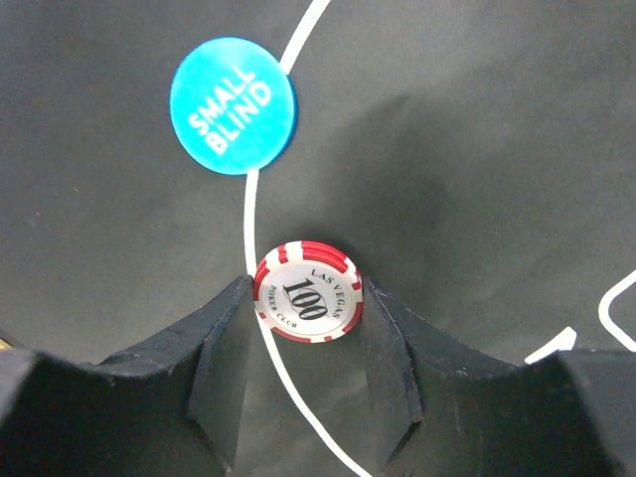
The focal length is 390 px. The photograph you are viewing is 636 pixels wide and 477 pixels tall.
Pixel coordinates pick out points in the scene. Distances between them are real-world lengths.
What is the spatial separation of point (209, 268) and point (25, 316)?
0.365 ft

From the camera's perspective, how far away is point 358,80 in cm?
14.4

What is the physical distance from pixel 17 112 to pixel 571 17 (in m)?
0.223

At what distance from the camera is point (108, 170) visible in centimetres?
17.2

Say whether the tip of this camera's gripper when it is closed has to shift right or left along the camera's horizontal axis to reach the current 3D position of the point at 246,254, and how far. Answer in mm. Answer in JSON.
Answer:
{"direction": "left", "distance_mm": 27}

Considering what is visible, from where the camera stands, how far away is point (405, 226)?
0.505 ft

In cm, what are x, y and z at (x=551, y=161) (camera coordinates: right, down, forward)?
(8.4, -2.7, 13.8)

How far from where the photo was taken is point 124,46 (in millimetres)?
156

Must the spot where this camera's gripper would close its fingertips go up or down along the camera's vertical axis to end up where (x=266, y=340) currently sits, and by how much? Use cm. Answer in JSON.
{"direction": "down", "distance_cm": 2.8}

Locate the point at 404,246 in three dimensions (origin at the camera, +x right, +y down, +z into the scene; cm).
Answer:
(3.5, 0.4, 15.6)

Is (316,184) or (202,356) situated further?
(316,184)

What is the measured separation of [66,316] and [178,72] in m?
0.136

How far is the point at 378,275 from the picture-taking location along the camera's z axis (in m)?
0.161

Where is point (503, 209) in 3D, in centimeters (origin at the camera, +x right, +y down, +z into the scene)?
(7.0, -1.0, 14.6)

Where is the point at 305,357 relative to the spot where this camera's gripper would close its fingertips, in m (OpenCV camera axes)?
(-0.002, 0.036, 0.028)

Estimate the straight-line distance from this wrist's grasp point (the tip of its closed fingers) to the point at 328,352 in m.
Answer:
0.042

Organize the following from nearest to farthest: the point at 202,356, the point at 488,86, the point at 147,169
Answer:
the point at 202,356 → the point at 488,86 → the point at 147,169

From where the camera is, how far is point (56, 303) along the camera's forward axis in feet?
0.644

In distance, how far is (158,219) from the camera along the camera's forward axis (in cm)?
17.3

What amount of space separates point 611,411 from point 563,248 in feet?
0.436

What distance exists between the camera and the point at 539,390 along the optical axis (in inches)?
1.58

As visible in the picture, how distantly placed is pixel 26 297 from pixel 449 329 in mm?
208

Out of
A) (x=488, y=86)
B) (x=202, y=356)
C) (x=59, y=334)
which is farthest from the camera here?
(x=59, y=334)

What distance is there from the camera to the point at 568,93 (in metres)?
0.132

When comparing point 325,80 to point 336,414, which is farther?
point 336,414

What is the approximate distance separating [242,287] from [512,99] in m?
0.113
